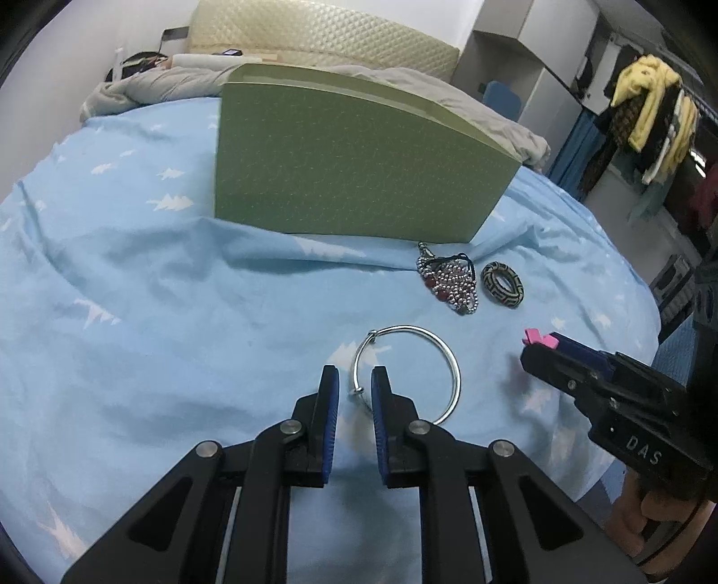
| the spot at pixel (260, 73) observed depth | 213 millimeters. |
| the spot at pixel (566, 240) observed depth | 418 millimeters. |
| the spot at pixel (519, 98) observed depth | 1256 millimeters. |
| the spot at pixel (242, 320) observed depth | 145 millimeters. |
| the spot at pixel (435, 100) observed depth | 891 millimeters. |
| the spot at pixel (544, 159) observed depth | 854 millimeters. |
